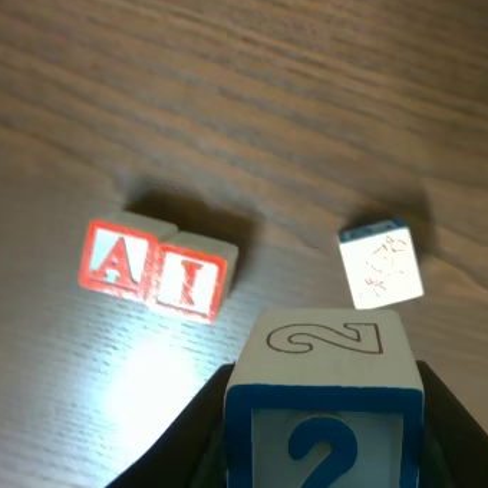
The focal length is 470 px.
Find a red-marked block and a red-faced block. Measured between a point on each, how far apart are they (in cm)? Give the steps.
Red-marked block: pixel (119, 253), depth ≈ 19.4 cm
Red-faced block: pixel (195, 259), depth ≈ 19.5 cm
Offset in the image plane ≈ 3.2 cm
Depth offset = 19.5 - 19.4 = 0.1 cm
Distance = √(offset in the image plane² + depth offset²) = √(3.2² + 0.1²) = 3.2 cm
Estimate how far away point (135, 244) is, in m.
0.194
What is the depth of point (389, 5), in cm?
20.8
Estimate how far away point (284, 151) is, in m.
0.218
